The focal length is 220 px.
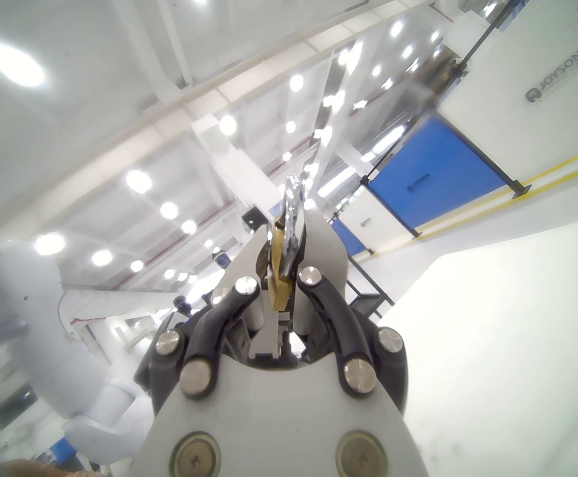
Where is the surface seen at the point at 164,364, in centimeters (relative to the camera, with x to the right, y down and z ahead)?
(-3.8, 4.3, 6.8)

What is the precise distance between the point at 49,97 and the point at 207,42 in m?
1.904

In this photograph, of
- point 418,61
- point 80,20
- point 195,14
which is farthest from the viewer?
point 418,61

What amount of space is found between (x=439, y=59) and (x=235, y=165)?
5266mm

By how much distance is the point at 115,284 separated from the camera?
495.3cm

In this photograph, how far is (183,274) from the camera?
6.090m

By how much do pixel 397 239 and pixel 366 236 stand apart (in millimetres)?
625

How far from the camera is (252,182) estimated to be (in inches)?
118.55

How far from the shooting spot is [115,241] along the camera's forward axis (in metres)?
4.008

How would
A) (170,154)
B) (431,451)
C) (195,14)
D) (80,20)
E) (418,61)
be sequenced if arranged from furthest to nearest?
(418,61) > (170,154) > (195,14) > (80,20) > (431,451)

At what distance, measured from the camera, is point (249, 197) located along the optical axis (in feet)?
9.714

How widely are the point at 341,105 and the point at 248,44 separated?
85.91 inches

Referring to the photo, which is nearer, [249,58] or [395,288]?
[395,288]

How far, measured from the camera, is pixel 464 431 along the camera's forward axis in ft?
0.685

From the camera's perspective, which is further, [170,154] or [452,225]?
[170,154]

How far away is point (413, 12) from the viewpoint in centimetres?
375.4

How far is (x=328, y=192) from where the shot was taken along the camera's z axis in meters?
6.135

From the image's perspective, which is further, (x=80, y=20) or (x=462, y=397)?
(x=80, y=20)

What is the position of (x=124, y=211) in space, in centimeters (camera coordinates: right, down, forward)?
(-267.4, -32.4, 362.1)

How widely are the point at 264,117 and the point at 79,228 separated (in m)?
3.566

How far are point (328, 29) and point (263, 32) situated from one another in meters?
1.078

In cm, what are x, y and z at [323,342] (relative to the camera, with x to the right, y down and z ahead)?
(1.6, 4.3, 8.3)

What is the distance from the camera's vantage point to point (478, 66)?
1457 mm
